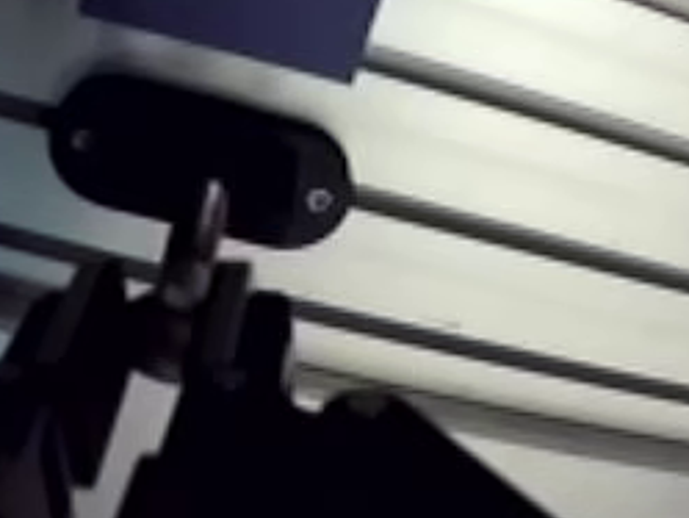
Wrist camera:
point 23,67 distance from lens: 340 mm.
depth at point 623,209: 380 mm.
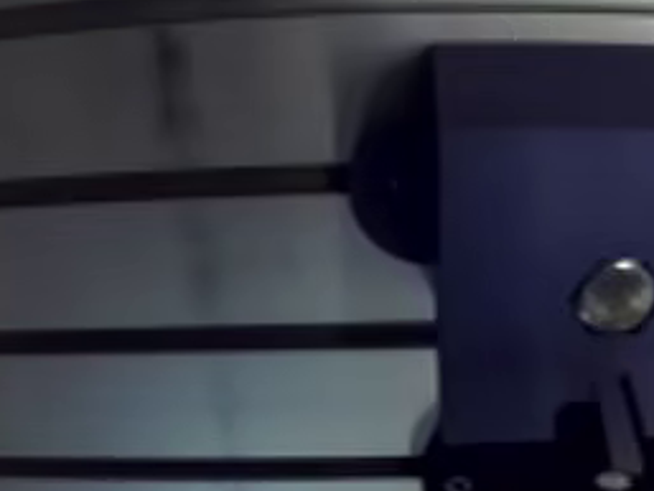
point 423,352 distance from lens: 289 mm.
depth at point 502,41: 242 mm.
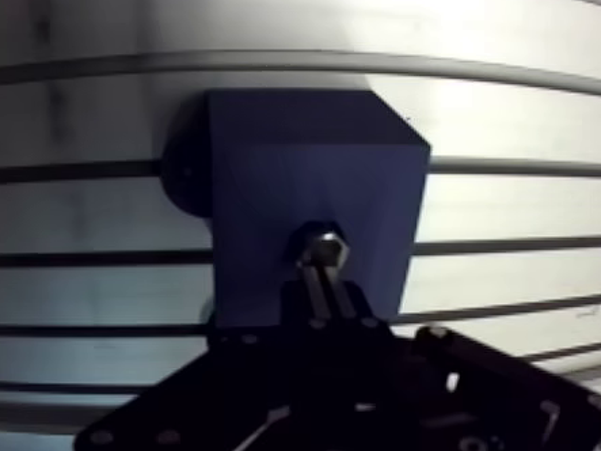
point 506,79 distance from lens: 245 mm.
depth at point 452,41: 226 mm.
